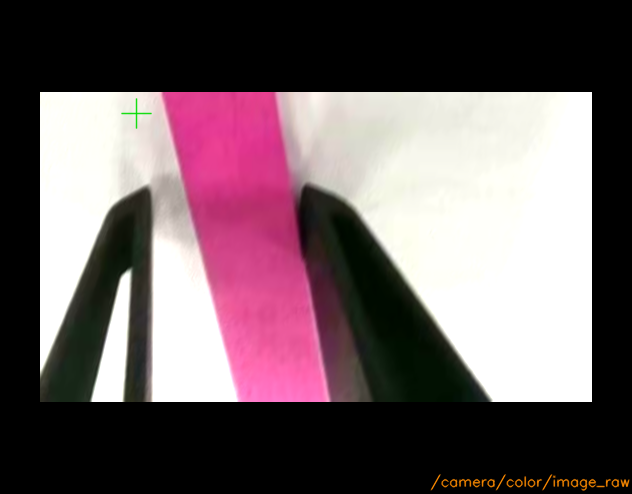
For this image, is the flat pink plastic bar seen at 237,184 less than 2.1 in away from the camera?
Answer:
nope
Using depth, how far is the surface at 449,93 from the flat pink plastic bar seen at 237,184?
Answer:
1.6 in
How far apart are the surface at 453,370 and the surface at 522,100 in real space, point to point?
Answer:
2.3 in
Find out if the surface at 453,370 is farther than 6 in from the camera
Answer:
nope
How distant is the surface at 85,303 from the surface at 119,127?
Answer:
1.5 in
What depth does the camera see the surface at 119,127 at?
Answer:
4.5 in
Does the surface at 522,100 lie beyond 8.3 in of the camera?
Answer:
nope
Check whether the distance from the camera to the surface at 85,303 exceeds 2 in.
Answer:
yep
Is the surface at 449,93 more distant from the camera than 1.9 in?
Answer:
yep
